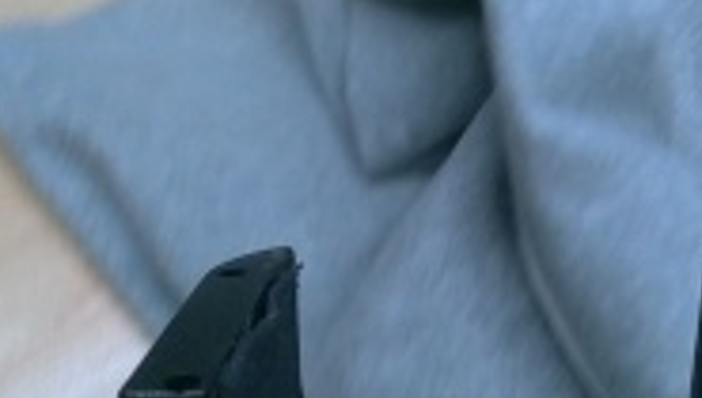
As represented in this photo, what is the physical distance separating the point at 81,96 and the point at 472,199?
0.373 ft

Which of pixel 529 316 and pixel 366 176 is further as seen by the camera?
pixel 366 176

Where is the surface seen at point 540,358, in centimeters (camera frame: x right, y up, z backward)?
(4.5, -3.8, -18.9)

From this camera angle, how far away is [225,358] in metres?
0.078

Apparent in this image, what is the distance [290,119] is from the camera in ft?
0.784

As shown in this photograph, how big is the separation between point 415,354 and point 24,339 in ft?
0.301

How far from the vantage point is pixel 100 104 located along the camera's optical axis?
239 mm

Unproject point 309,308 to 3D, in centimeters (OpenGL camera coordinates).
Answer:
(-1.0, -2.8, -20.5)

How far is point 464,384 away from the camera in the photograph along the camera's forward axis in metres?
0.184

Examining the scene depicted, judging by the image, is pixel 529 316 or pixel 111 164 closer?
pixel 529 316

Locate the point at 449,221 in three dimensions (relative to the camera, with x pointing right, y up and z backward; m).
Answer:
(0.025, -0.006, -0.208)

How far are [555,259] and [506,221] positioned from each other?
0.020 metres

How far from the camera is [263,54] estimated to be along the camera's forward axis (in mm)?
253

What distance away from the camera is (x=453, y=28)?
25.4 centimetres

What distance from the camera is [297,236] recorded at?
217 millimetres

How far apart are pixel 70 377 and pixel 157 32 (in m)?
0.111

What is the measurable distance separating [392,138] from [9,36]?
116 millimetres

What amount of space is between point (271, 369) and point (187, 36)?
18.5cm

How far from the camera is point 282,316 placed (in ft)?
0.308

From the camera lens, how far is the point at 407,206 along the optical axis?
0.222m
